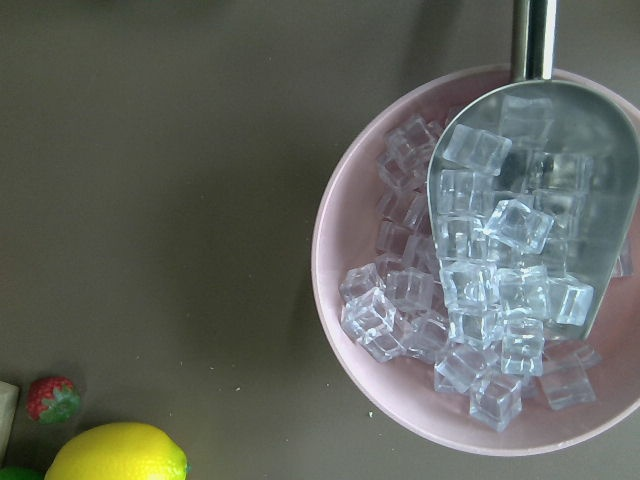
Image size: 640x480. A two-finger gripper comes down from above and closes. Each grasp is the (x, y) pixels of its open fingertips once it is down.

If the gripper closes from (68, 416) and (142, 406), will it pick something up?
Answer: No

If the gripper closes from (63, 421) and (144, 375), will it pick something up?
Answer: No

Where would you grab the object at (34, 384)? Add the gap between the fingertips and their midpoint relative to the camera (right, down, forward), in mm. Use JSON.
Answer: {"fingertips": [[22, 414], [103, 370]], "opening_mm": 71, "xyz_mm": [-191, 114, 339]}

